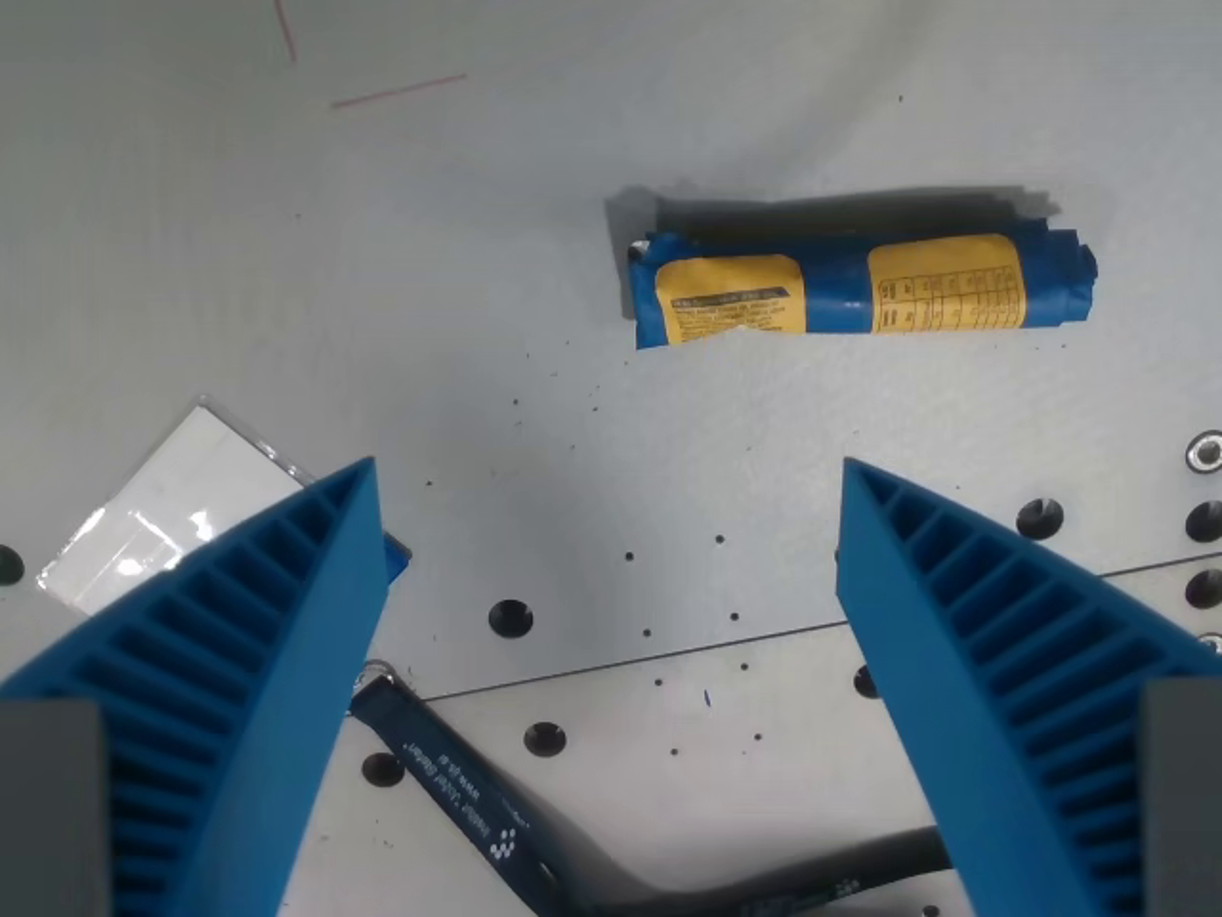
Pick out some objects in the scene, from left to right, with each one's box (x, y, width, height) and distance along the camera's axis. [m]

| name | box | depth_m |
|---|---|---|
| clear plastic badge holder | [36, 395, 375, 220] | 0.438 |
| black lanyard | [349, 676, 602, 241] | 0.495 |
| blue plastic bag roll | [628, 220, 470, 130] | 0.377 |

